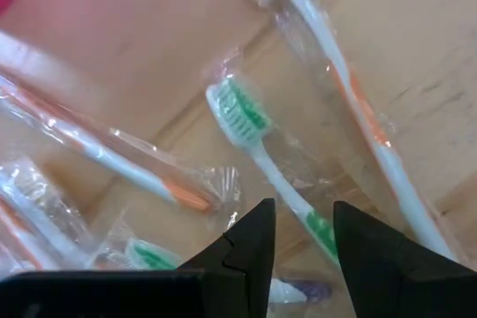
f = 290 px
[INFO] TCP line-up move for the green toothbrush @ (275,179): 0.5 inches to the left, 0.3 inches up
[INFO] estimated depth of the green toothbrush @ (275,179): 4.8 inches
